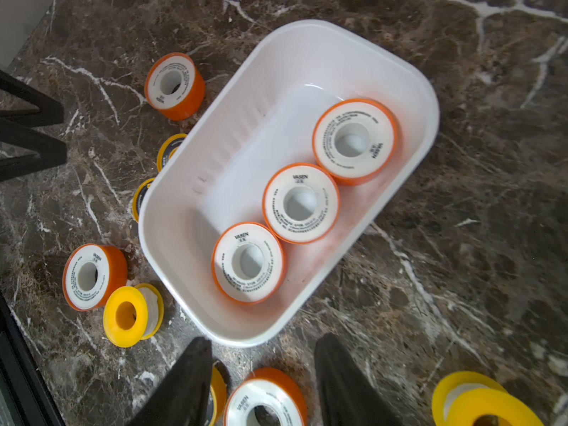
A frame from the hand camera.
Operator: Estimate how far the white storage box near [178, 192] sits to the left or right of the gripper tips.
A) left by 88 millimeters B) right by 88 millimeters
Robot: A
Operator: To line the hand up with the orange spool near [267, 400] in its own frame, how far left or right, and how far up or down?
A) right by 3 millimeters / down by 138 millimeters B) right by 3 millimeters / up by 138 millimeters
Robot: A
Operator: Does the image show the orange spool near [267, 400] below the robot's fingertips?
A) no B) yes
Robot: B
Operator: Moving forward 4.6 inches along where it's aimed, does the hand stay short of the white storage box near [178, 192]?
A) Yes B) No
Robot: A
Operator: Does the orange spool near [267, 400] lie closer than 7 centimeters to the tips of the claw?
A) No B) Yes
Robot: A
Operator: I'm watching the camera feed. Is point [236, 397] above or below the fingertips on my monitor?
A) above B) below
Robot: B
